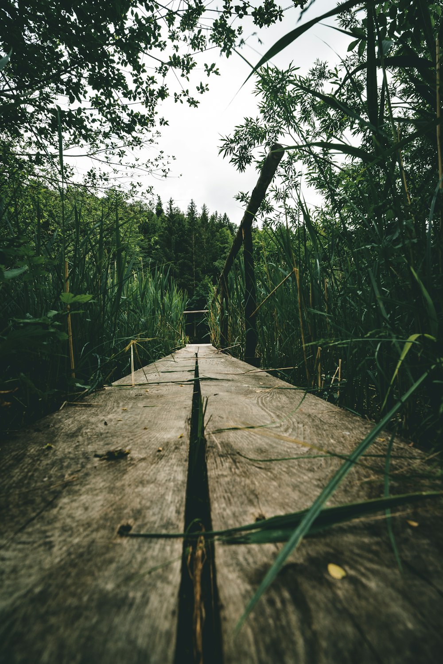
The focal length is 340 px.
### I'd like the distance from the camera to the green leaf at 322,501. [cm] Reply in plain English.
29.8 cm or so.

